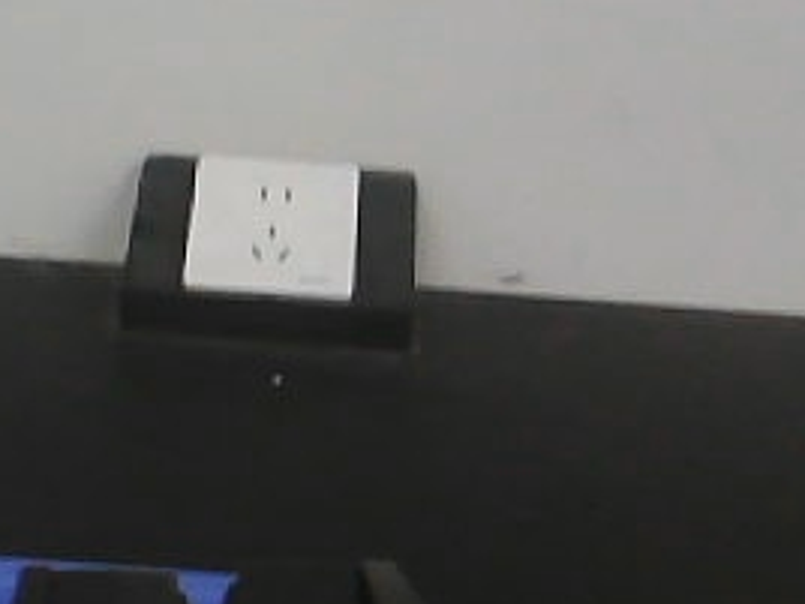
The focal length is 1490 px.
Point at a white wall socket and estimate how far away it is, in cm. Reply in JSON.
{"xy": [274, 223], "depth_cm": 77.3}
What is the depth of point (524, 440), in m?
0.668
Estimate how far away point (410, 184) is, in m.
0.797
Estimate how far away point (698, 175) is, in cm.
79.3
